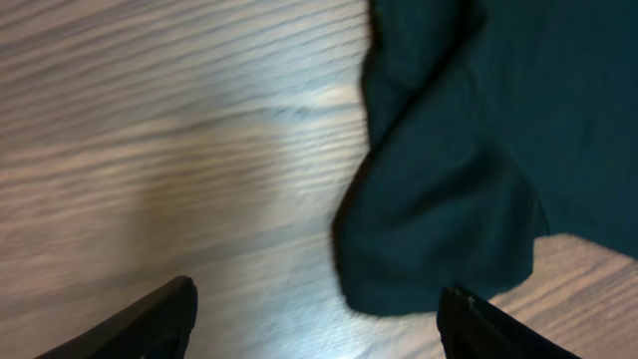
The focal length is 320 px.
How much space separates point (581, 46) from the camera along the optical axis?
210 millimetres

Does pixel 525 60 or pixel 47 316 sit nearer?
pixel 47 316

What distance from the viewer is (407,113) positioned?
18.5 centimetres

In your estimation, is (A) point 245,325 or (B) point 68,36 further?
(A) point 245,325

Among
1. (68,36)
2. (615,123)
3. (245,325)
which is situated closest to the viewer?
(68,36)

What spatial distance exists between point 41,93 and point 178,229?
3.69 inches

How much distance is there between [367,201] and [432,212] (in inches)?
1.68

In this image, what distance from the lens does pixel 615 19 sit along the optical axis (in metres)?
0.21

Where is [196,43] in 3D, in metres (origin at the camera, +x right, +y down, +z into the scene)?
(-0.064, -0.072, 0.168)

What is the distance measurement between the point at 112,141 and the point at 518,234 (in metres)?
0.24

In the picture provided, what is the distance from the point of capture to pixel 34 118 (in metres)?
0.16

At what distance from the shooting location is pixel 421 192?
7.79 inches

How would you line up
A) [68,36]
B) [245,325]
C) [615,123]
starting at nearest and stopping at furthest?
1. [68,36]
2. [245,325]
3. [615,123]

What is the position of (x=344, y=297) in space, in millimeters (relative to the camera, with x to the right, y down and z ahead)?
(15, 71, 198)

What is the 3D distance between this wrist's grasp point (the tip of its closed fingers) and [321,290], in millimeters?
106

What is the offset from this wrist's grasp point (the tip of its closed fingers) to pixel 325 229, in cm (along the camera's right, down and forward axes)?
(0.4, -0.5, 9.7)

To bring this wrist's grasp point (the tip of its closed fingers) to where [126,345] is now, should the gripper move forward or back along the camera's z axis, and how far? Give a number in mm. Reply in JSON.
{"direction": "back", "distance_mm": 32}

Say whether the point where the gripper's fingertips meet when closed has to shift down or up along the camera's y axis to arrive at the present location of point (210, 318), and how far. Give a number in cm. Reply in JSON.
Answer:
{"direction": "down", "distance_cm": 4.5}

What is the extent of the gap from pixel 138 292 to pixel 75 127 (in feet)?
0.30

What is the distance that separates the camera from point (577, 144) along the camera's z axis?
0.22 meters

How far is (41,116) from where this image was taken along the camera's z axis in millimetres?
158

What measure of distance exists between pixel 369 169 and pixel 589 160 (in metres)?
0.16

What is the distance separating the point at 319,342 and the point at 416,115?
0.15 metres

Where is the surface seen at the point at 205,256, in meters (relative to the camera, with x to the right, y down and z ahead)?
(-0.064, 0.043, 0.181)

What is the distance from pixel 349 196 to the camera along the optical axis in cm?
19.3

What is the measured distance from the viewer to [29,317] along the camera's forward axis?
6.57 inches

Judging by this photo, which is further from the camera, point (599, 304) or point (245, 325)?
point (599, 304)
